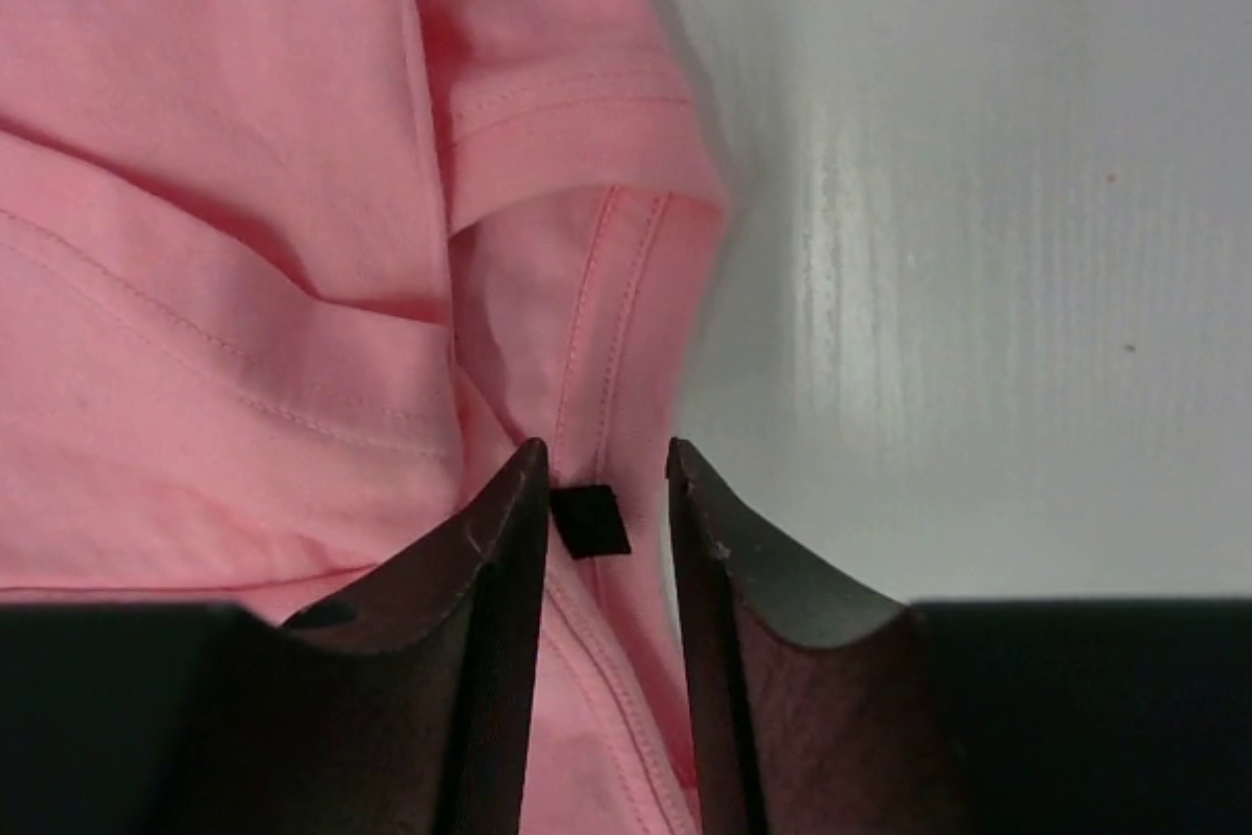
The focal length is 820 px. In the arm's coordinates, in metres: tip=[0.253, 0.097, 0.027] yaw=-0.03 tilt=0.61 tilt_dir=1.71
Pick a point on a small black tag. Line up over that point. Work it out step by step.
Small black tag: pixel (592, 517)
Where the gripper would land: (607, 451)
Offset right in the picture: about -0.003 m
Offset up in the picture: about -0.013 m
Picture right, in the arm's axes = (cos(yaw), sin(yaw)) = (cos(-0.03), sin(-0.03)) = (1.000, -0.030)
Picture up, in the arm's axes = (-sin(yaw), cos(yaw)) = (0.030, 1.000)
Move = offset right * picture right + offset up * picture up = -0.003 * (1.000, -0.030) + (-0.013) * (0.030, 1.000) = (-0.003, -0.013) m
New position = tip + move = (0.253, 0.097) + (-0.003, -0.013) = (0.250, 0.084) m
Length of the move = sqrt((-0.003)^2 + (-0.013)^2) = 0.013 m
Already lined up (within 0.02 m)? 0.013 < 0.02, so yes
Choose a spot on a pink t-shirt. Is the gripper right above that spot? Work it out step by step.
Pink t-shirt: pixel (205, 263)
Where the gripper would land: (607, 451)
Offset right in the picture: about -0.075 m
Offset up in the picture: about 0.035 m
Picture right, in the arm's axes = (cos(yaw), sin(yaw)) = (cos(-0.03), sin(-0.03)) = (1.000, -0.030)
Picture up, in the arm's axes = (-sin(yaw), cos(yaw)) = (0.030, 1.000)
Move = offset right * picture right + offset up * picture up = -0.075 * (1.000, -0.030) + 0.035 * (0.030, 1.000) = (-0.074, 0.037) m
New position = tip + move = (0.253, 0.097) + (-0.074, 0.037) = (0.179, 0.134) m
Length of the move = sqrt((-0.074)^2 + 0.037^2) = 0.083 m
Lined up (within 0.02 m)? 0.083 >= 0.02, so no
